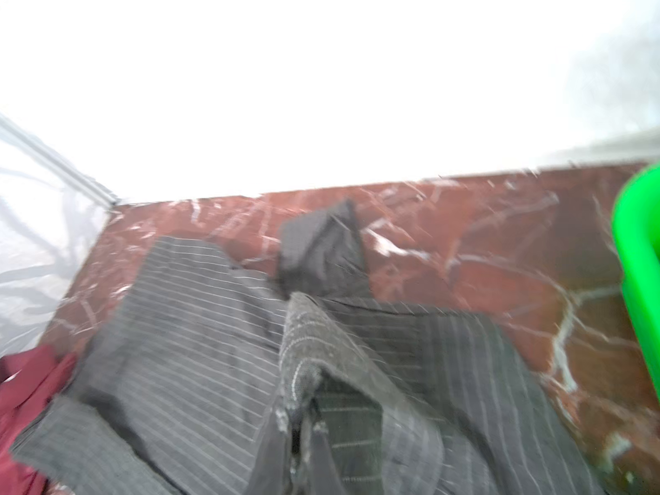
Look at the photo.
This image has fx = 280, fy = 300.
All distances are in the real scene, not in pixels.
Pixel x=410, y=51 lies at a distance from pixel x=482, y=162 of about 7 in.
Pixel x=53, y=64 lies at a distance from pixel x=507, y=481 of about 28 in.
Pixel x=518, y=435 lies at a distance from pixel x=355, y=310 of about 6 in.
